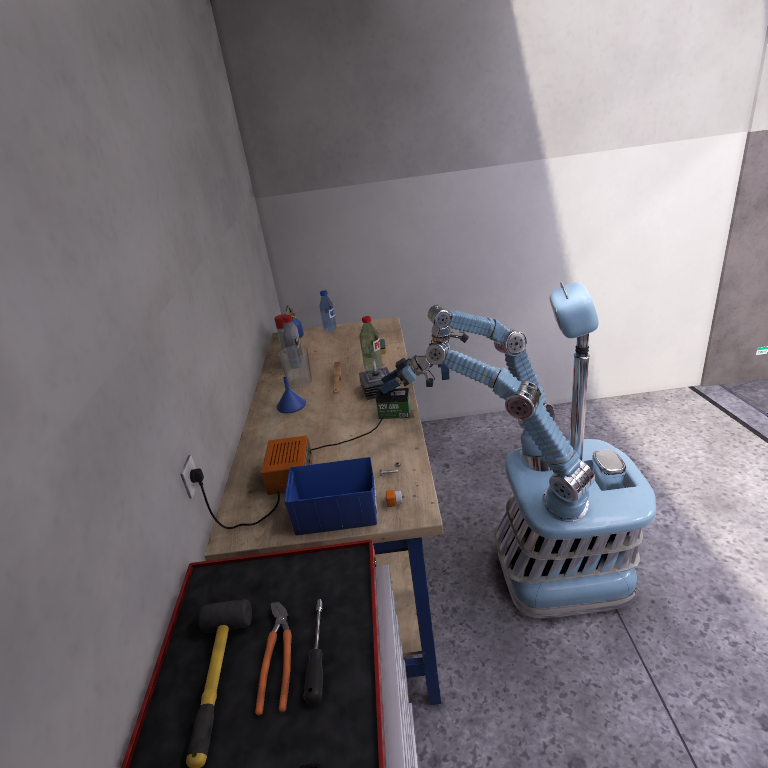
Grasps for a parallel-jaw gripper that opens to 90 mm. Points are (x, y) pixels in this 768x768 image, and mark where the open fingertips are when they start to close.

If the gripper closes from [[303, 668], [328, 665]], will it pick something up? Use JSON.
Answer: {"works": true}

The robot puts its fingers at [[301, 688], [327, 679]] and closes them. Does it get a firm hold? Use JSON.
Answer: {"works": true}

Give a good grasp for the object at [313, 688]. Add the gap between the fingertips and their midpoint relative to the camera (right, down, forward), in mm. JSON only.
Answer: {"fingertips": [[302, 680], [328, 677]], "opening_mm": 51, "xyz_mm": [-132, 569, 1051]}

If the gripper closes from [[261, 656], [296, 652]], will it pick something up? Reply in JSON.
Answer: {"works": true}

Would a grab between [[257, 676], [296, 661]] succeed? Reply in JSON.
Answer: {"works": true}

